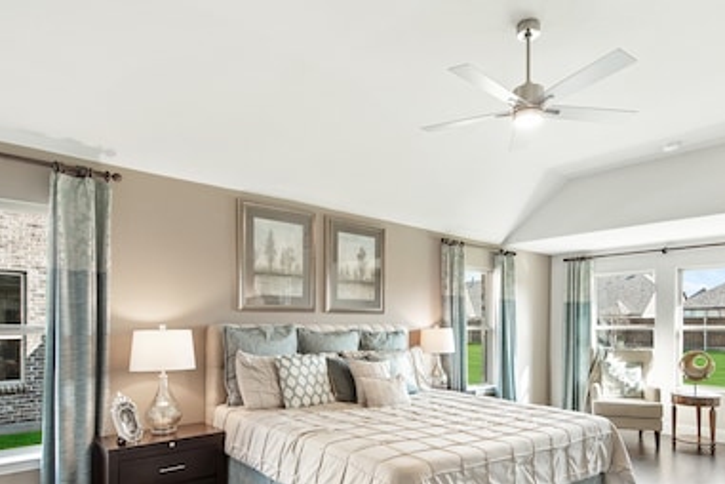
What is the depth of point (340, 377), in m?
3.678
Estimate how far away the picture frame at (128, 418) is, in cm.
282.6
